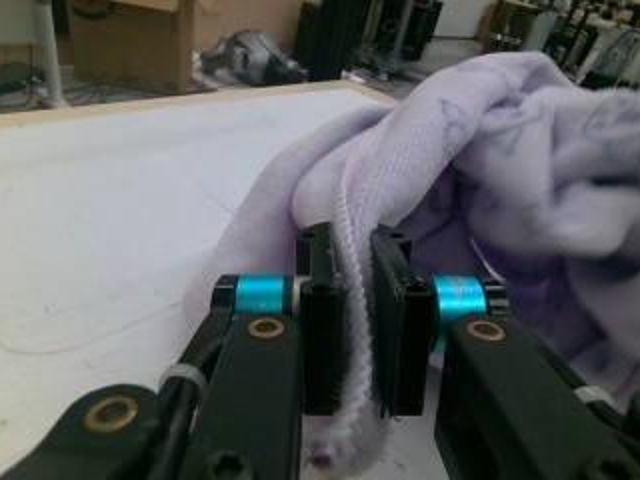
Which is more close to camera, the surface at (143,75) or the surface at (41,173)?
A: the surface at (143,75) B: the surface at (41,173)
B
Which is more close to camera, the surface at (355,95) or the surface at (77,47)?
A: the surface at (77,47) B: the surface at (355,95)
B
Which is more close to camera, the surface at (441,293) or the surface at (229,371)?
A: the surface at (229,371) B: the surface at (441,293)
A
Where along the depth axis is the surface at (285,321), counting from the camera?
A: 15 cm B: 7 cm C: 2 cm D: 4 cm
B
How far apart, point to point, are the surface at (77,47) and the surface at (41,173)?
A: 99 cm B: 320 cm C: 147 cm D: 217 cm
D
